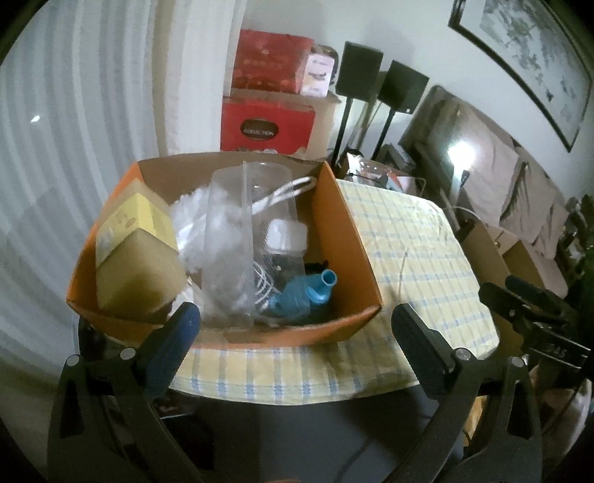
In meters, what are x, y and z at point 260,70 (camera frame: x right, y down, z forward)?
(-0.107, -0.521, 0.562)

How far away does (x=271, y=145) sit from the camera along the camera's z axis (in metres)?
0.69

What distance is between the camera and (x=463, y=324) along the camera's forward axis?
28.9 centimetres

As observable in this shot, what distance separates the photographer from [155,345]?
66mm

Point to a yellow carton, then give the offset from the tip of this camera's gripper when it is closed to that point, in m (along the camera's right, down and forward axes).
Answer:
[134, 245], offset (-0.130, -0.030, 0.023)

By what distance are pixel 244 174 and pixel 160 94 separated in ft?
0.78

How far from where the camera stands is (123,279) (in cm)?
14.8

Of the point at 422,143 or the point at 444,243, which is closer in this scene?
the point at 444,243

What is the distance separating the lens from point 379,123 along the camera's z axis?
104.7 cm

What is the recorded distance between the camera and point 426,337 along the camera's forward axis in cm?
7.2

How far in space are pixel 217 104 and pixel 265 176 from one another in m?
0.34

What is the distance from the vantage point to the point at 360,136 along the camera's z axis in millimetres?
1131

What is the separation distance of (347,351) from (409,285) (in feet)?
0.52

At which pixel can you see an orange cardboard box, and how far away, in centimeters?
(349, 242), 24.9 centimeters

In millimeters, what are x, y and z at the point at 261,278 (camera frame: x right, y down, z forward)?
(-40, 46, 270)

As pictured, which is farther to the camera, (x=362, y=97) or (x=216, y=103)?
(x=362, y=97)

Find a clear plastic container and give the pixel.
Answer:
(237, 237)

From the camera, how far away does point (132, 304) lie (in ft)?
0.52

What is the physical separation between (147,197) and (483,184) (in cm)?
129.4

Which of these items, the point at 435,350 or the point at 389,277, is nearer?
the point at 435,350
